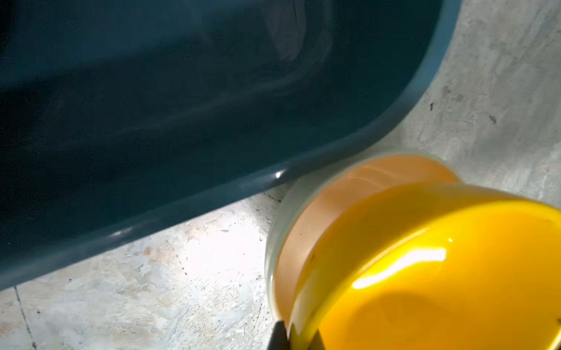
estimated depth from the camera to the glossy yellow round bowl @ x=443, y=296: 12 cm
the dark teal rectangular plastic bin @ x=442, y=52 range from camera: 8 cm
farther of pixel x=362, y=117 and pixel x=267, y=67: pixel x=267, y=67
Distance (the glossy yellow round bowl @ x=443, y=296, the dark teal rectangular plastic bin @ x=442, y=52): 11 cm
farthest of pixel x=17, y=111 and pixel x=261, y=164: pixel x=17, y=111
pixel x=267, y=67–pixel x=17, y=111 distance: 12 cm
